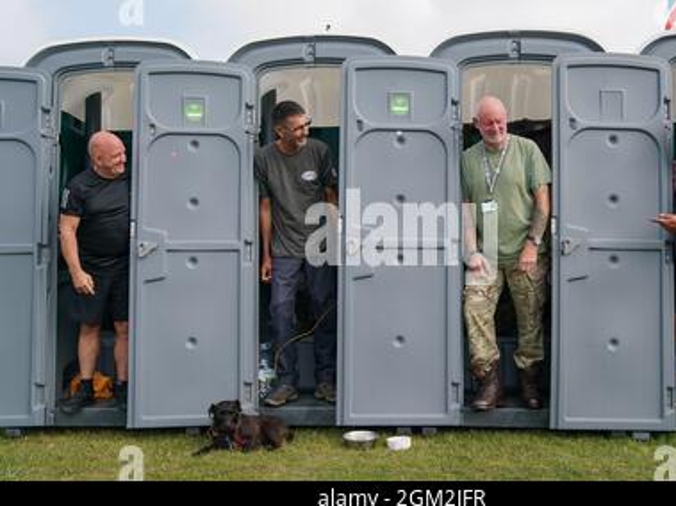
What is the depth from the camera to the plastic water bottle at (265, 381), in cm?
414.5
